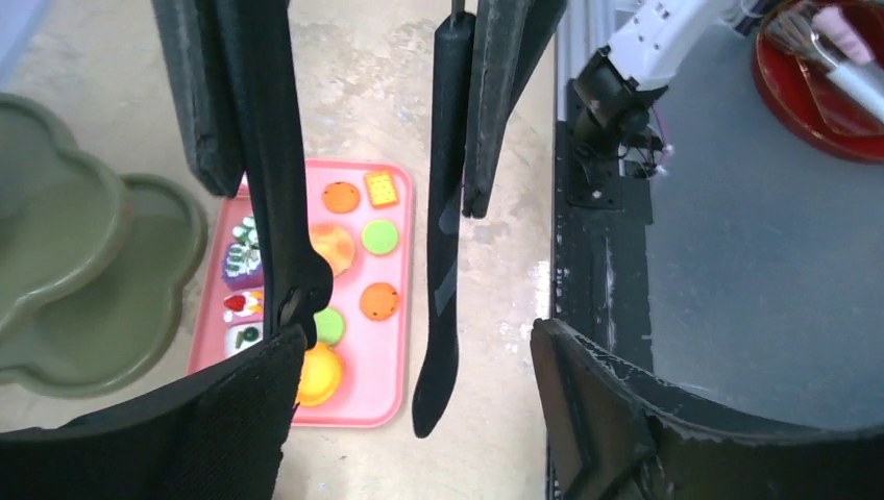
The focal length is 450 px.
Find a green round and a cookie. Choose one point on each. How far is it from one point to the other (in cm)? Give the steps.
Green round: pixel (378, 231), depth ≈ 52.7 cm
Cookie: pixel (333, 244), depth ≈ 48.6 cm
Difference across the image ≈ 4.6 cm
Depth difference = 52.7 - 48.6 = 4.1 cm
Total distance = √(difference across the image² + depth difference²) = √(4.6² + 4.1²) = 6.2 cm
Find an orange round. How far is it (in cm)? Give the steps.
Position in the image: (378, 301)
Edges: (365, 315), (393, 287)
Size in pixels = √((393 - 365)² + (315 - 287)²) = 40 px
Actual size ≈ 4.3 cm
Depth = focal length · actual size / size in pixels = 450 · 4.3 / 40 = 48.4 cm
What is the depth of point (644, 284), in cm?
53.5
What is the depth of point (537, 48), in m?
0.11
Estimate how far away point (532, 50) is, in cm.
10.8
